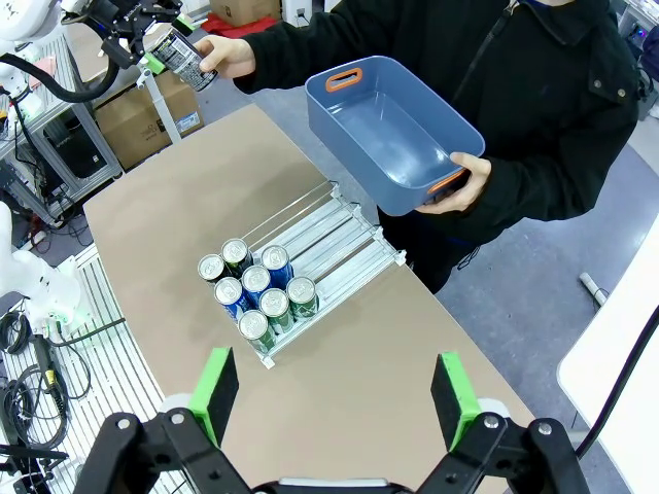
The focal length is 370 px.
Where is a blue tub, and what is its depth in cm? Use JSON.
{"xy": [383, 122], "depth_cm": 66.9}
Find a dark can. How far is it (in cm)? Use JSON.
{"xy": [172, 50], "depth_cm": 45.6}
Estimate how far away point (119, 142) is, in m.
1.807
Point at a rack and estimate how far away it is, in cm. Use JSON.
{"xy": [335, 249], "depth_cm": 82.7}
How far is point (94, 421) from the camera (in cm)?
76.9
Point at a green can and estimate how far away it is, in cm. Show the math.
Position in the image: (254, 328)
Opposite edges: (248, 340), (268, 321)
Apparent span = √((268 - 248)² + (340 - 321)²) = 28 px
Real span ≈ 4.8 cm
Depth = focal length × real span / apparent span = 370 × 4.8 / 28 = 63.4 cm
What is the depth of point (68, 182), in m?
1.644
